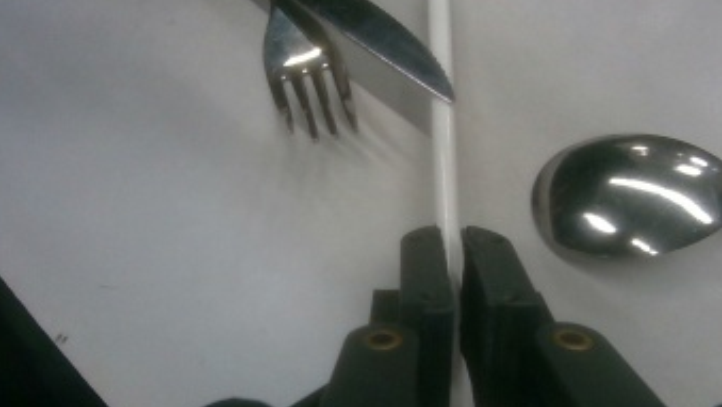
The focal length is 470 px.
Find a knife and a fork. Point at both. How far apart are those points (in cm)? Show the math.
Knife: at (365, 30), depth: about 12.8 cm
Fork: at (303, 56), depth: about 14.6 cm
Gap across the image: about 2.1 cm
Depth gap = 14.6 - 12.8 = 1.8 cm
Total distance = sqrt(gap across the image^2 + depth gap^2) = sqrt(2.1^2 + 1.8^2) = 2.8 cm
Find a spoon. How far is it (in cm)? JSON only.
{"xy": [635, 194], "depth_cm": 12.5}
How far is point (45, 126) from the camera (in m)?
0.145
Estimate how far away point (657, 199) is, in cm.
12.4
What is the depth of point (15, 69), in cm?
15.2
